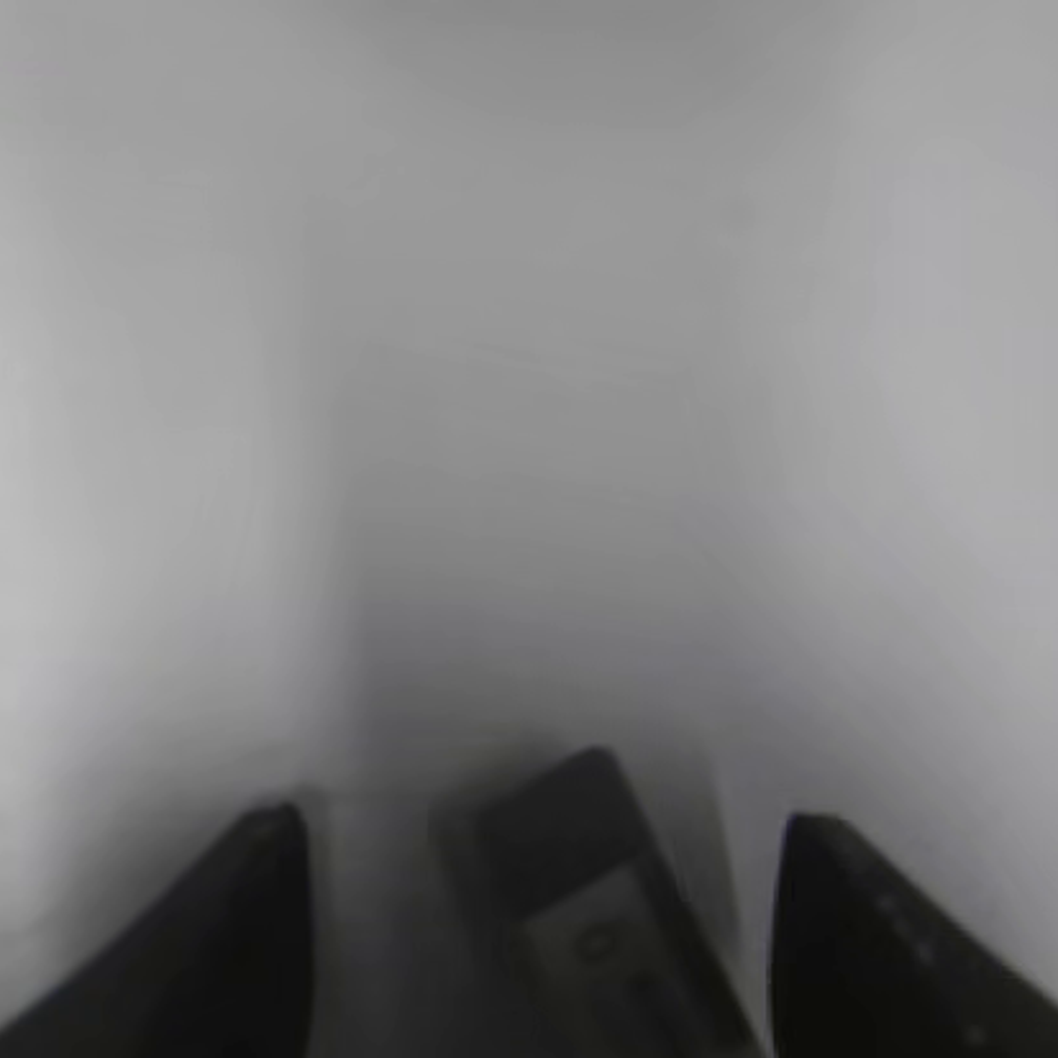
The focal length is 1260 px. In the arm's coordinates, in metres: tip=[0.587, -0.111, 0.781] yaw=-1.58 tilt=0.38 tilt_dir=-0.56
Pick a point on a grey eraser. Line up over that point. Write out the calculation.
Grey eraser: pixel (623, 987)
Where the gripper would land: (538, 941)
Error right in the picture ≈ 0.008 m
Error up in the picture ≈ -0.004 m
Picture right, in the arm's axes = (cos(yaw), sin(yaw)) = (cos(-1.58), sin(-1.58)) = (-0.009, -1.000)
Picture up, in the arm's axes = (-sin(yaw), cos(yaw)) = (1.000, -0.009)
Move = error right * picture right + error up * picture up = 0.008 * (-0.009, -1.000) + (-0.004) * (1.000, -0.009) = (-0.004, -0.008) m
Target = tip + move = (0.587, -0.111) + (-0.004, -0.008) = (0.583, -0.119) m
Length of the move = sqrt((-0.004)^2 + (-0.008)^2) = 0.009 m
Lined up before moving (within 0.02 m)? 0.009 < 0.02, so yes
